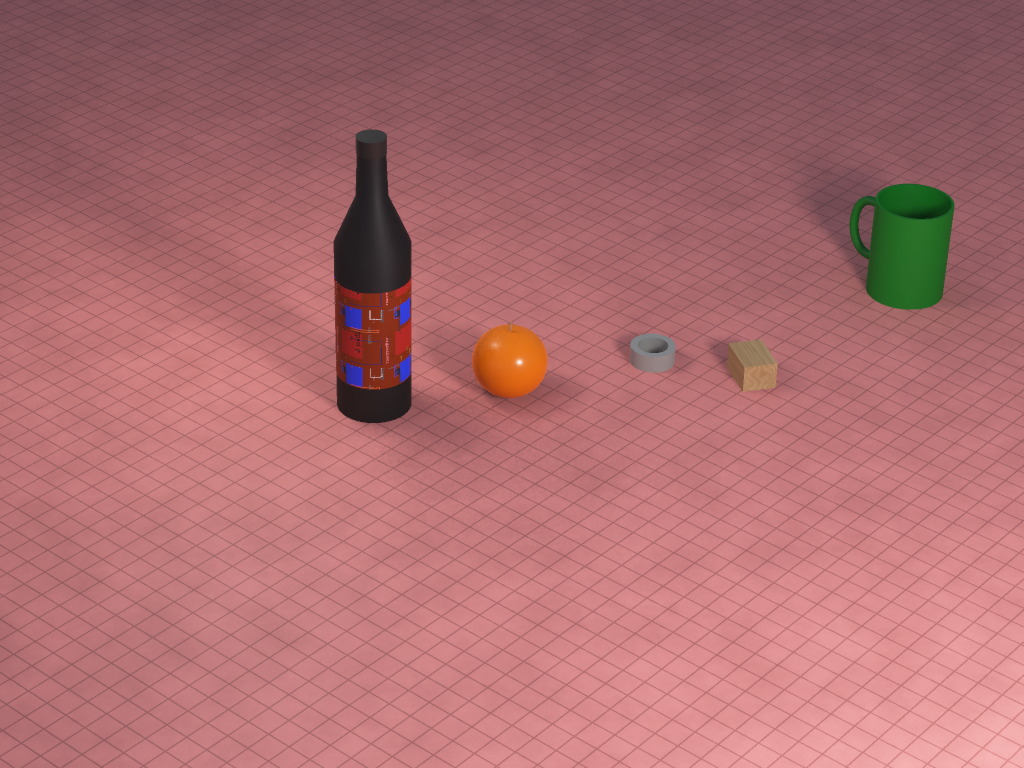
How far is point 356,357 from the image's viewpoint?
7.912ft

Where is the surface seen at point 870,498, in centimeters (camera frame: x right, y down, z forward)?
(34.6, 11.1, 235.4)

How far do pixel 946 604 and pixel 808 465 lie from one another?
0.804 ft

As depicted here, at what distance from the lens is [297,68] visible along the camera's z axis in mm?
3160

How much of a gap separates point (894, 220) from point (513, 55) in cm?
76.4

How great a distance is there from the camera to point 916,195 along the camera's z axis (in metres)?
2.680

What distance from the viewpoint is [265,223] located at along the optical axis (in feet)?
9.190

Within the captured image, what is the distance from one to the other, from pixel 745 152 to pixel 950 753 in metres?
1.115

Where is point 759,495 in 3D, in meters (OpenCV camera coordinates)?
(0.239, 0.108, 2.355)

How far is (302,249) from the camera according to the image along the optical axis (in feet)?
9.025

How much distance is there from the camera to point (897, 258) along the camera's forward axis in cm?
263.5

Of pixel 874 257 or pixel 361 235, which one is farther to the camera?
pixel 874 257

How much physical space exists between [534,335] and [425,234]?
0.355m

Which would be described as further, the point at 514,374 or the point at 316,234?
the point at 316,234

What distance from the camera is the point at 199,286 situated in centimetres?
267.5

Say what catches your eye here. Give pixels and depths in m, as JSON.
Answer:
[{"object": "mug", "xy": [906, 244], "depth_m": 2.623}]

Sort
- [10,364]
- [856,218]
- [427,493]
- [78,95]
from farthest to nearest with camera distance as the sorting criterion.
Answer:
[78,95] → [856,218] → [10,364] → [427,493]

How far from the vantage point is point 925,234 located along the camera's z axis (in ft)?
8.579
